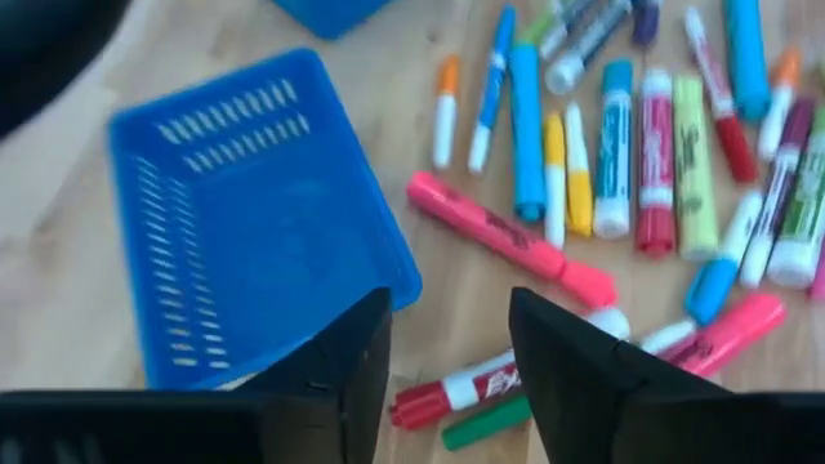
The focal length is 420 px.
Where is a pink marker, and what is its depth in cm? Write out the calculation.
Location: (503, 236)
Edge pixels: (410, 181), (616, 301)
Size in pixels = √((616 − 410)² + (301 − 181)²) = 238 px
True size ≈ 12.5 cm
Depth = focal length × true size ÷ size in pixels = 420 × 12.5 ÷ 238 = 22.1 cm
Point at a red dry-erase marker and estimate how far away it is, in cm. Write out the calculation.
Location: (482, 382)
Edge pixels: (448, 376), (460, 409)
Size in pixels = √((460 − 448)² + (409 − 376)²) = 35 px
True size ≈ 1.5 cm
Depth = focal length × true size ÷ size in pixels = 420 × 1.5 ÷ 35 = 18.0 cm
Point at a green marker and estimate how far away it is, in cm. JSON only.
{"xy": [508, 414], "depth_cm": 19.1}
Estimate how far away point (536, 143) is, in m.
0.244
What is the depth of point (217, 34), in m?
0.312
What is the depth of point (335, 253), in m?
0.236
